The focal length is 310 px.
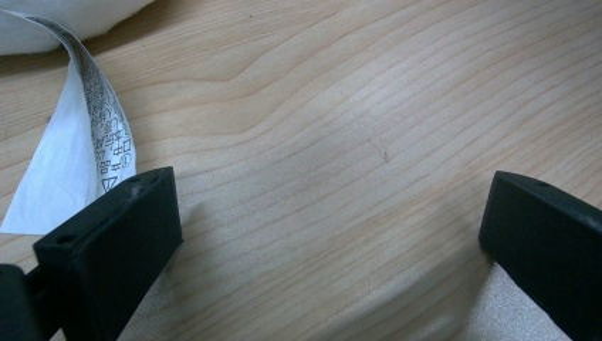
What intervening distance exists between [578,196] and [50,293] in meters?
0.145

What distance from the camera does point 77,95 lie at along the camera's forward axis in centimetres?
11.5

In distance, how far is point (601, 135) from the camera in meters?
0.112

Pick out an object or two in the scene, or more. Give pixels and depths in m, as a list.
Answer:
- white printed label (77,149): 0.104 m

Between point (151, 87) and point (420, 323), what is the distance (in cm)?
12.4

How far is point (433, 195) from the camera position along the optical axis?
102 mm

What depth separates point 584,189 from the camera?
0.103 m

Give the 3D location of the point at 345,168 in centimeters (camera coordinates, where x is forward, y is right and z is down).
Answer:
(10.6, 1.5, -0.1)

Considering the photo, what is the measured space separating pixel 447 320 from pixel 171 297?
80 millimetres

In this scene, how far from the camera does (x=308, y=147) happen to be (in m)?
0.110

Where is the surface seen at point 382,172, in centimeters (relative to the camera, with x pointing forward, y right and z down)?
(10.6, 2.8, 0.1)

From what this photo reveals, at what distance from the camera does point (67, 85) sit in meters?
0.119

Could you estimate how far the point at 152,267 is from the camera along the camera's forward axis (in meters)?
0.072

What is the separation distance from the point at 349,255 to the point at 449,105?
0.069 meters

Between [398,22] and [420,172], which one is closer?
[420,172]

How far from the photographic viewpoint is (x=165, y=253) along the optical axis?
0.253 ft

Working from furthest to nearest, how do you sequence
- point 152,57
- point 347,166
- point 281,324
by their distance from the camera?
point 152,57, point 347,166, point 281,324
